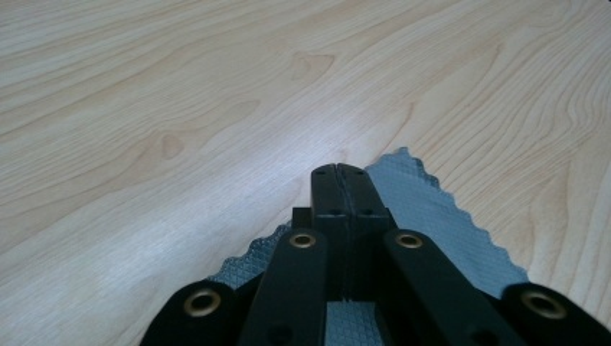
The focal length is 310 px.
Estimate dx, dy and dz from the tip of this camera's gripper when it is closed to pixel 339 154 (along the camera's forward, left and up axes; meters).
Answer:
(0.074, -0.010, 0.018)

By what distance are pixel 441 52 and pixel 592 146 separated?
12.5cm

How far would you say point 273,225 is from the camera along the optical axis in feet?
0.534

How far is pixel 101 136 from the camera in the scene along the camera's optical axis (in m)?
0.170

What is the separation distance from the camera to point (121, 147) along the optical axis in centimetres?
16.9

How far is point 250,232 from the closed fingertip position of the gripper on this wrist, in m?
0.064

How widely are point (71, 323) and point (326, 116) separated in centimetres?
16.5

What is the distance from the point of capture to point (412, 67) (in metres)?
0.229

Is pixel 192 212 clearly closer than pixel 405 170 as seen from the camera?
Yes

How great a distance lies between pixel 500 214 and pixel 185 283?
0.587ft

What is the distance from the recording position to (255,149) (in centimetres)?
18.1

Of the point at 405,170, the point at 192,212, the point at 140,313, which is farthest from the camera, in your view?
the point at 405,170

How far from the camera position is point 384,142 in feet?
0.643

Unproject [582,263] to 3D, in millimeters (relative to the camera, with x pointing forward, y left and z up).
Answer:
(179, -160, -52)

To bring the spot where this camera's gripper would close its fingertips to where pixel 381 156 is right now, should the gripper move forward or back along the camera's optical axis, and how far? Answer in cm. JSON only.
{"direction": "forward", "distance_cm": 7.5}

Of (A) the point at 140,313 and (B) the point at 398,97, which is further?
(B) the point at 398,97

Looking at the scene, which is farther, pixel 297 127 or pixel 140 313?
pixel 297 127

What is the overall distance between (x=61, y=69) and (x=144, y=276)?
0.448 feet

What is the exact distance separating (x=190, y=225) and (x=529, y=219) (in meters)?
0.194

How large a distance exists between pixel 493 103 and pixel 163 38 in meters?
0.234

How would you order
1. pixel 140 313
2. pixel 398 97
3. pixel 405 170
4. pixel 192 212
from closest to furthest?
pixel 140 313 < pixel 192 212 < pixel 405 170 < pixel 398 97

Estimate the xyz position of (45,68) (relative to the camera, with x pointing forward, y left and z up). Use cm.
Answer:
(18.4, 15.4, 6.2)

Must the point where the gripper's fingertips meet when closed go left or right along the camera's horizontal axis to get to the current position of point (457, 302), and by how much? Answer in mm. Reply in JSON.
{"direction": "right", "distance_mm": 17}

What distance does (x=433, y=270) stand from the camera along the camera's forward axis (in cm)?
6.4

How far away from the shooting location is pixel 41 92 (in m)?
0.176

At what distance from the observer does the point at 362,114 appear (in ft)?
0.665

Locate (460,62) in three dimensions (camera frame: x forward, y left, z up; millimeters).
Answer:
(238, -118, 85)
